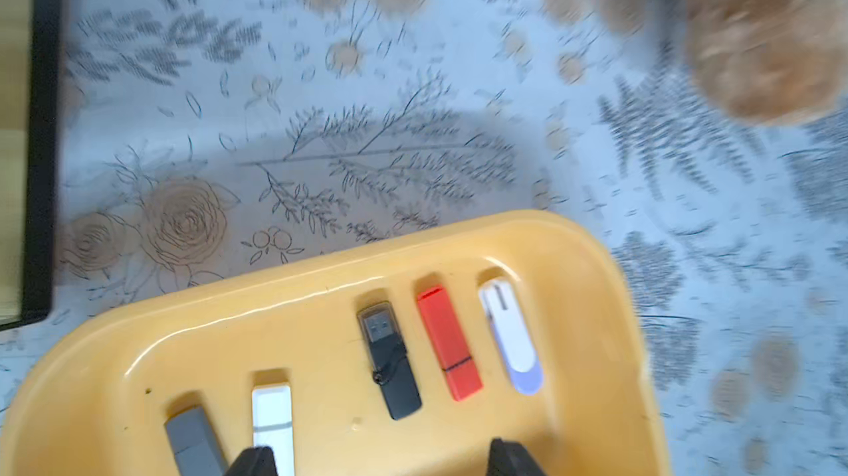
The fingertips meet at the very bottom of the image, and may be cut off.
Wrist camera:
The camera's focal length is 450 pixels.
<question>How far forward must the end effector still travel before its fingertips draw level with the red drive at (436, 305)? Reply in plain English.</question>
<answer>5.0 inches from the fingertips.</answer>
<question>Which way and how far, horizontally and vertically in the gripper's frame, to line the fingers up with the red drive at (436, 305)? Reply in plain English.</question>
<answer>Move 1.4 inches to the right and 2.5 inches down.</answer>
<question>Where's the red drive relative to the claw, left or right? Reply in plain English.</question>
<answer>Confirmed: right.</answer>
